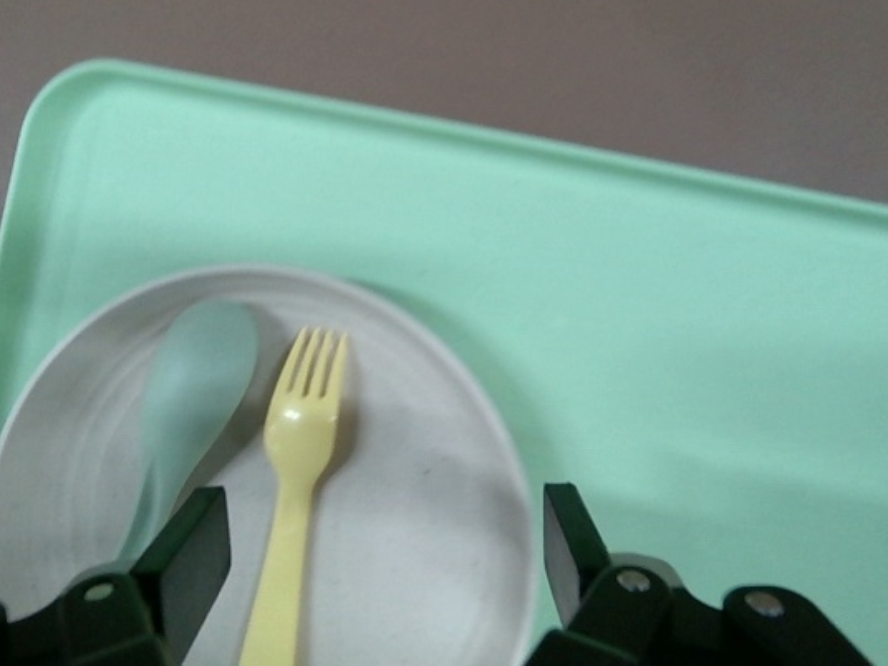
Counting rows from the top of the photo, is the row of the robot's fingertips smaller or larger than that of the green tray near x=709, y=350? larger
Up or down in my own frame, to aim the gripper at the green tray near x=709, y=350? up
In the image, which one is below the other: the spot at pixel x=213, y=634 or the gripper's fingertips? the spot at pixel x=213, y=634
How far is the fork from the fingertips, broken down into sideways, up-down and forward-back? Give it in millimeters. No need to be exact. left: 33 millimeters / up: 3 millimeters / forward: 66 millimeters
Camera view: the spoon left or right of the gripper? left
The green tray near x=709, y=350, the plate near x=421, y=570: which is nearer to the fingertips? the plate
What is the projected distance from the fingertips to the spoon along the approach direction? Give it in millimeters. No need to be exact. 61 millimeters
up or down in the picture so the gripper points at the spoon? up
